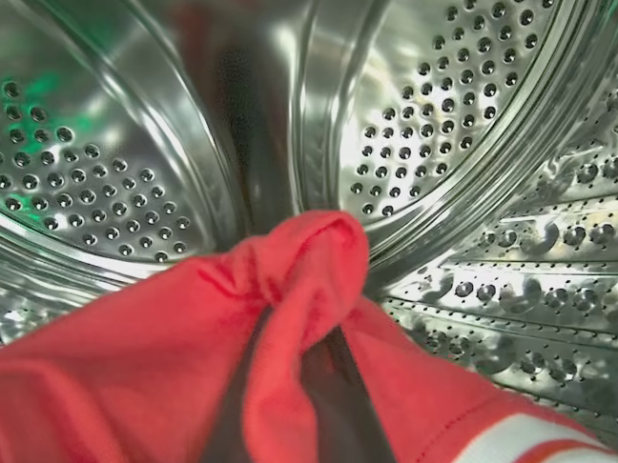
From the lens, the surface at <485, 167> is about 36.5 cm away.
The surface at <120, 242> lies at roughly 36.9 cm from the camera.
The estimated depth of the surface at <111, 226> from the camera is 36.3 cm.
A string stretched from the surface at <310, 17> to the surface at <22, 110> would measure 20.3 cm.
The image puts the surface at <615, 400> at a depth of 24.1 cm.
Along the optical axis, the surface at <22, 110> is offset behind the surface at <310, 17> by 4.0 cm.
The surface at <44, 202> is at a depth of 34.6 cm.
